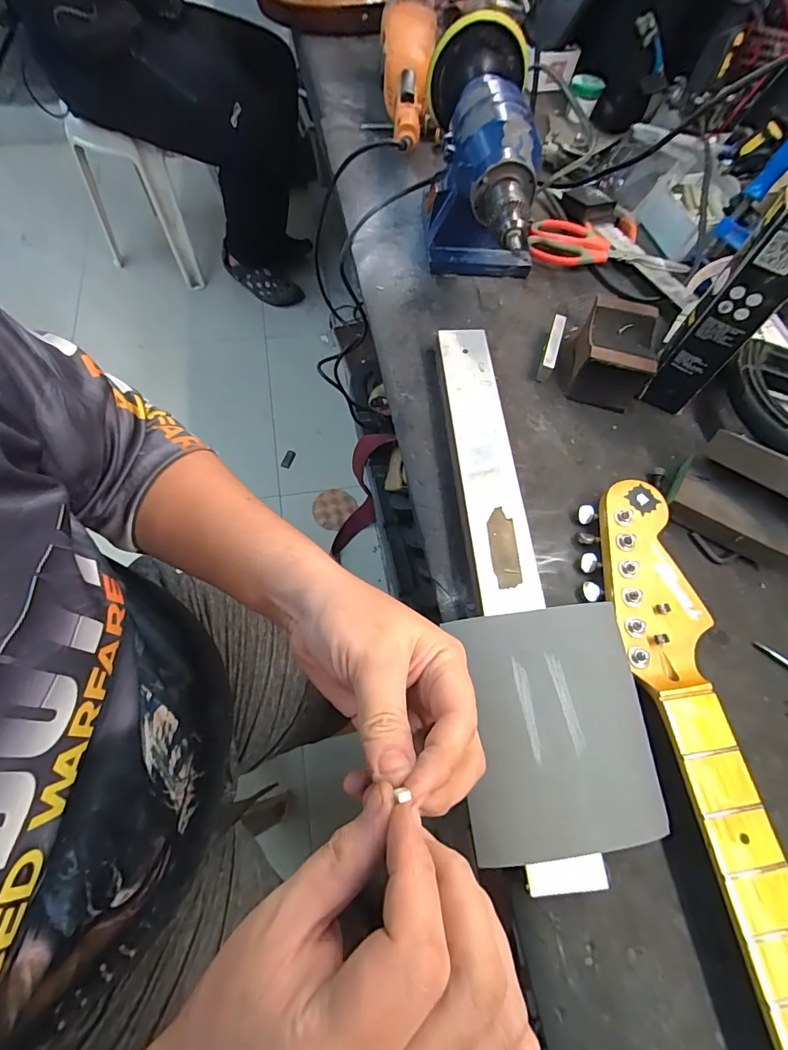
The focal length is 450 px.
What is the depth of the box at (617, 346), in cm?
46.7
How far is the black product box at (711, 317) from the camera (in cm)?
40.4
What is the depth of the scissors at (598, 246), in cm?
56.8
